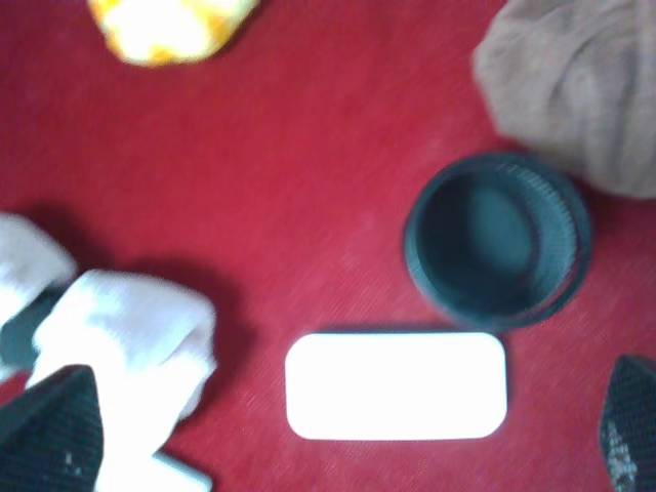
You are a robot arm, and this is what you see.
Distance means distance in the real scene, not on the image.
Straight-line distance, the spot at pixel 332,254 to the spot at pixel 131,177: 14.1 cm.
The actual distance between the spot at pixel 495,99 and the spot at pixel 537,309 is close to 12.9 cm.
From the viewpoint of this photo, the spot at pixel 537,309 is 36.2 cm away.
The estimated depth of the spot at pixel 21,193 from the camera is 41.4 cm.
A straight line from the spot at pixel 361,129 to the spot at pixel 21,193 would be 22.7 cm long.
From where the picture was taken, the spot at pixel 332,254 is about 40.5 cm away.
